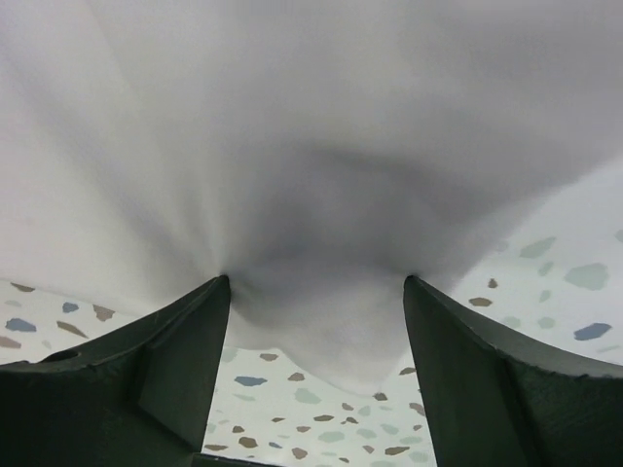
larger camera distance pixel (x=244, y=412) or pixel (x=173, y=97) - Pixel (x=244, y=412)
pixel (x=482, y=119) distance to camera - 0.123m
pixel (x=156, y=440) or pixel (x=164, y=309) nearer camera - Pixel (x=156, y=440)
